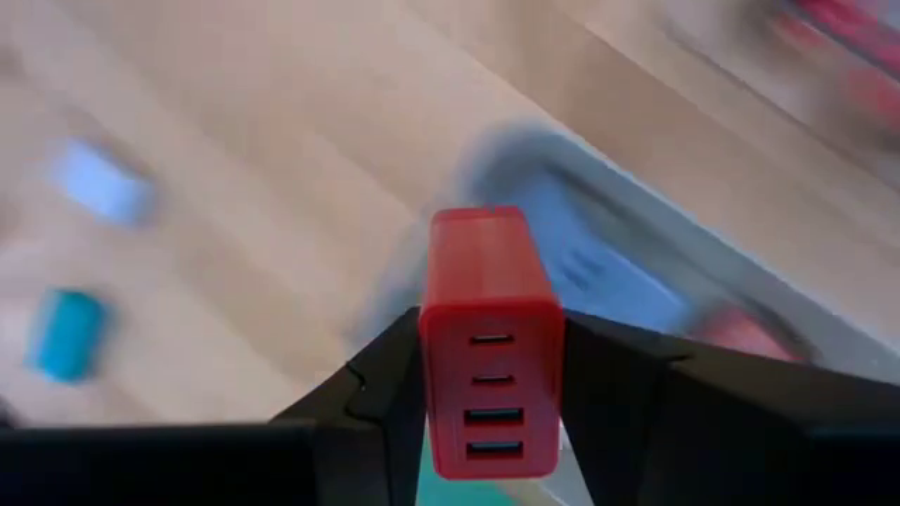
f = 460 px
The glossy red USB charger block is roughly 3 cm across.
The true length of the glossy red USB charger block, not its pixel size, is 7 cm.
Relative to the camera, the glossy red USB charger block sits at a depth of 9 cm.
